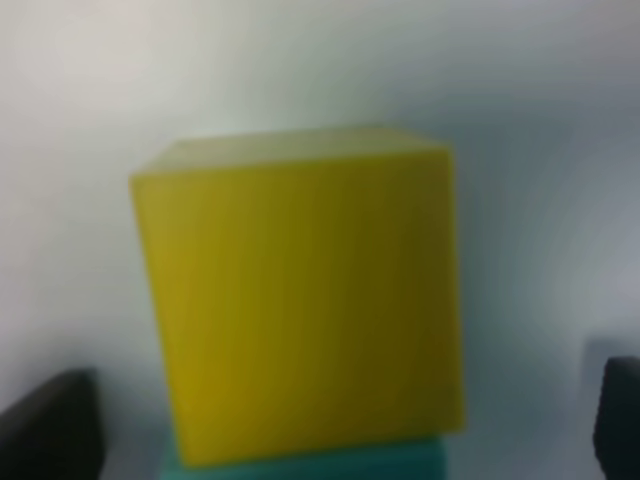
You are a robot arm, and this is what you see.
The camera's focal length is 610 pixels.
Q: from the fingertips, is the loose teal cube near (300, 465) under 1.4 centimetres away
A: No.
